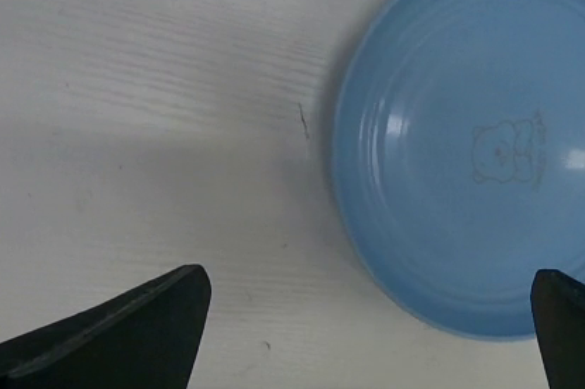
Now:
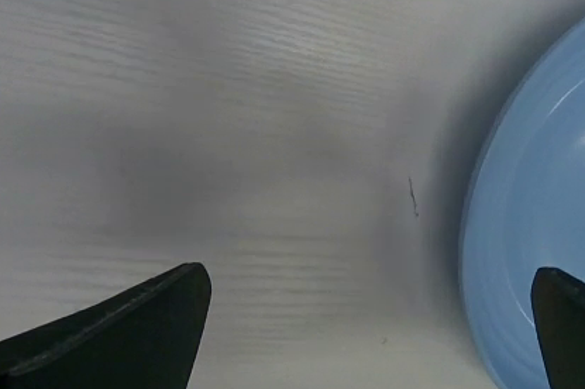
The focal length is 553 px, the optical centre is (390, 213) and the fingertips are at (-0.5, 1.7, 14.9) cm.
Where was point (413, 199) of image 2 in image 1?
[304, 123]
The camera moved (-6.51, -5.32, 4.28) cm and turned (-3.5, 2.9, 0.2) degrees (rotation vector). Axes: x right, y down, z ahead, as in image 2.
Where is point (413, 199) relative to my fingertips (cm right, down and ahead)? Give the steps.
Same point in image 1: (304, 123)
Lens distortion: small
Without the rotation = (304, 123) rotated by (3.5, -2.9, -0.2) degrees = (273, 87)
Disparity in x = 273 - 413 = -140 px
Pixels from centre = 273 - 390 = -117 px
Depth = (focal length · move right - pixels from centre · move ahead) / disparity = (553 · (-6.51) - (-117) · 4.28) / (-140) = (-3600.03 - (-500.76)) / (-140) = -3099.27 / (-140) = 22.1 cm
Right of the camera = (x - centre x) · depth / focal length = (413 - 390) · 22.1 / 553 = 0.9 cm
Down from the camera = (y - centre y) · depth / focal length = (199 - 213) · 22.1 / 553 = -0.6 cm
Offset = (right, down, depth) - fingertips = (0.9, -0.6, 22.1) - (-0.5, 1.7, 14.9) = (1.4, -2.3, 7.2) cm
Between the fingers? no
